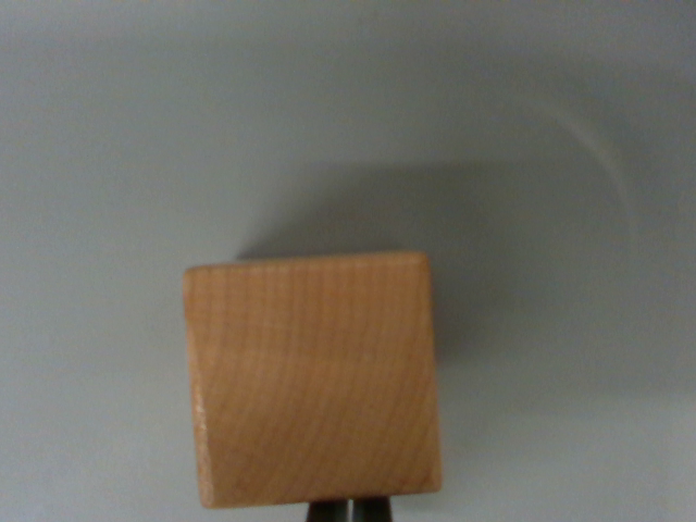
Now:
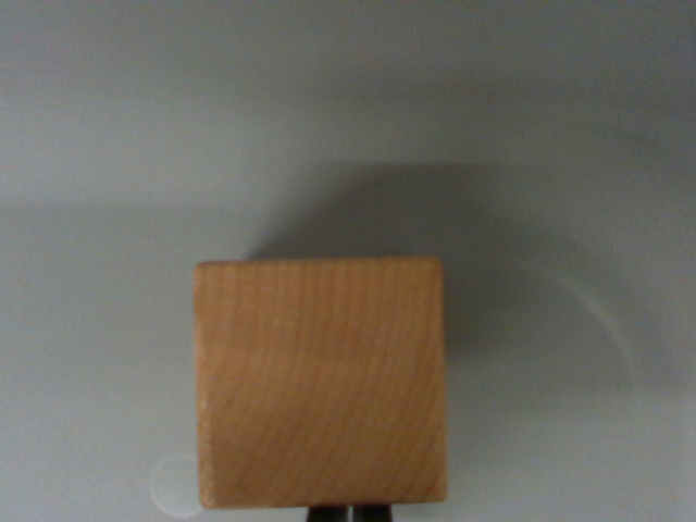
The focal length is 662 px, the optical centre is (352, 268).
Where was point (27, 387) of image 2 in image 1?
[14, 221]
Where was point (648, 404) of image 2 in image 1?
[634, 236]
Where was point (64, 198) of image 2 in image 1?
[50, 29]
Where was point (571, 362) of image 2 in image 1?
[557, 195]
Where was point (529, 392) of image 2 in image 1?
[515, 225]
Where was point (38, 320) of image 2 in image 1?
[25, 153]
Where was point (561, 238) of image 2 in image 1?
[548, 69]
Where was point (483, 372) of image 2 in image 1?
[470, 206]
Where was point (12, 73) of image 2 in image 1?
out of view
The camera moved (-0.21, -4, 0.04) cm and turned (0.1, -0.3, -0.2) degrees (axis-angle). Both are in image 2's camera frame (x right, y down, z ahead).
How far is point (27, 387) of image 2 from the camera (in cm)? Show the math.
In image 1: (14, 221)
Lens distortion: small
Corrected for the turn = (14, 221) rotated by (-0.1, 0.3, 0.2) degrees = (19, 221)
Disparity in y = 221 − 387 = -166 px
Pixels from centre = 221 − 268 = -47 px
Depth = (focal length × move down − pixels from centre × move ahead) / disparity = (662 × (-4) − (-47) × 0.04) / (-166) = (-2648 − (-1.88)) / (-166) = -2646.12 / (-166) = 15.9 cm
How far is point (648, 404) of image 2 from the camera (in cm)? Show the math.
In image 1: (634, 236)
Lens distortion: small
Corrected for the turn = (634, 236) rotated by (-0.1, 0.3, 0.2) degrees = (638, 238)
Disparity in y = 238 − 404 = -166 px
Pixels from centre = 238 − 268 = -30 px
Depth = (focal length × move down − pixels from centre × move ahead) / disparity = (662 × (-4) − (-30) × 0.04) / (-166) = (-2648 − (-1.2)) / (-166) = -2646.8 / (-166) = 15.9 cm
